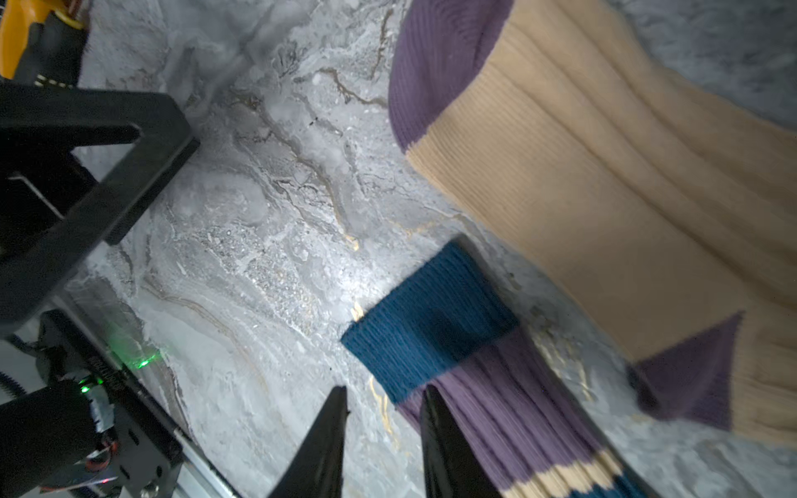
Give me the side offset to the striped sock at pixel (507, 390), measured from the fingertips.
Right: 5.2cm.
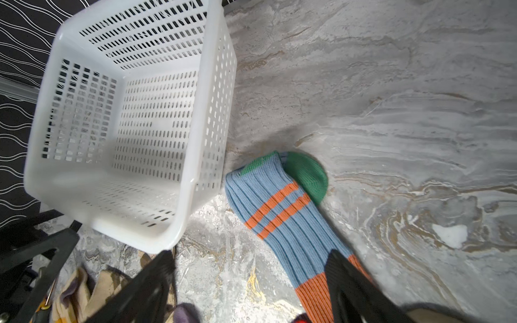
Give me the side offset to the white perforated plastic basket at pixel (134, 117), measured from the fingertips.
Left: 22.5cm.
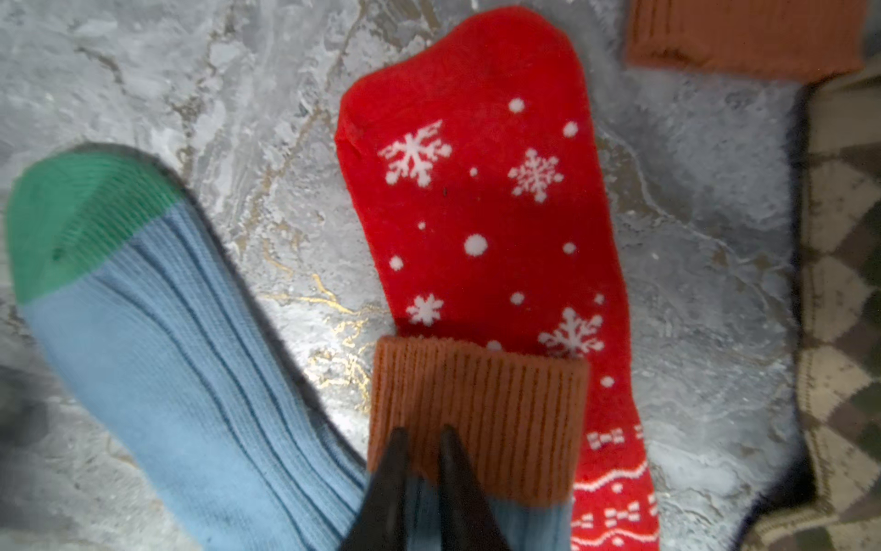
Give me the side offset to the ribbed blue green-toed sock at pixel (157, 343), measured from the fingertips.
Left: 10.4cm.
